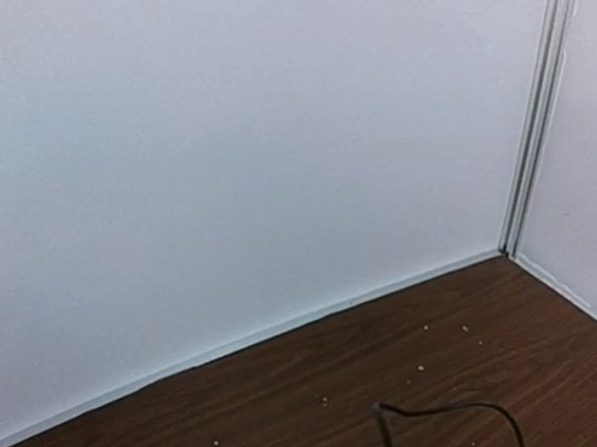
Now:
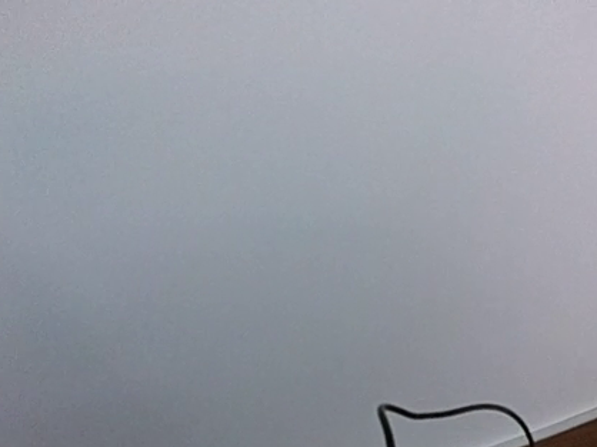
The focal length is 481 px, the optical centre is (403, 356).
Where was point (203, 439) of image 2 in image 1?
[29, 304]
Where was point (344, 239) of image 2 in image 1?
[144, 67]
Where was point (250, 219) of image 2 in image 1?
[47, 57]
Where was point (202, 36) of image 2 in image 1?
out of view
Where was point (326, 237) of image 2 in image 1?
[125, 67]
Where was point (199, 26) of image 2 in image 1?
out of view
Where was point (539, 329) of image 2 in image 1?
[379, 161]
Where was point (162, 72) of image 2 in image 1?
out of view
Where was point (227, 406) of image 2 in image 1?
[47, 262]
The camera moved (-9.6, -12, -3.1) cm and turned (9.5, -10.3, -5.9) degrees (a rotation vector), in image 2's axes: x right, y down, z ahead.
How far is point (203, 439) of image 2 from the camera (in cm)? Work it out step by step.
In image 1: (29, 304)
Lens distortion: too large to triangulate
Depth ~ 53.7 cm
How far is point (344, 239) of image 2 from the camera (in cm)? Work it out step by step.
In image 1: (144, 67)
Lens distortion: too large to triangulate
Depth ~ 48.7 cm
